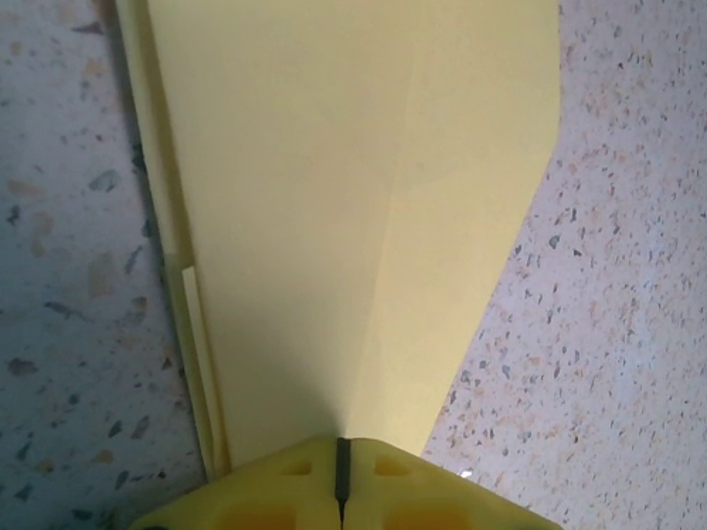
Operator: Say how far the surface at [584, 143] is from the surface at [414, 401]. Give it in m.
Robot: Just about 0.076 m.
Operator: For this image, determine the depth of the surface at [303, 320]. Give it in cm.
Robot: The surface at [303, 320] sits about 8.4 cm away.
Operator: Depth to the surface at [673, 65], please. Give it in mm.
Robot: Close to 161 mm.
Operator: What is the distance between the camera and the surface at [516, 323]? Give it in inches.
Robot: Roughly 5.0 in from the viewpoint.
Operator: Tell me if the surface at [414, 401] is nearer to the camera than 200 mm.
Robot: yes
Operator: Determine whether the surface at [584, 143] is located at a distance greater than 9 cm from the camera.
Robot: yes
